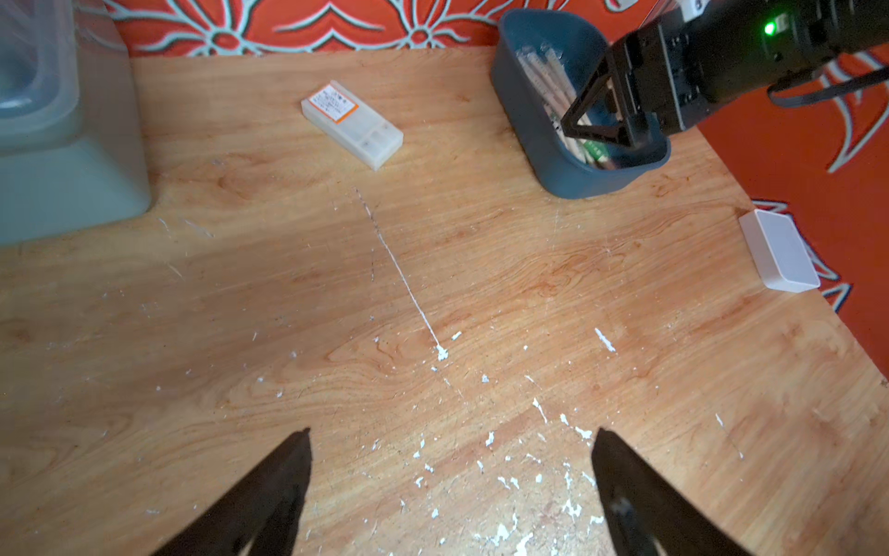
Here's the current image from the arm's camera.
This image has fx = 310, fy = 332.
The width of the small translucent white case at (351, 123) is 5.2 cm.
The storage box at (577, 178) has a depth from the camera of 33.5 cm.
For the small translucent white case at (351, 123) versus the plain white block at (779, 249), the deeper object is the plain white block.
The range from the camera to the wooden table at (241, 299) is 25.1 cm.
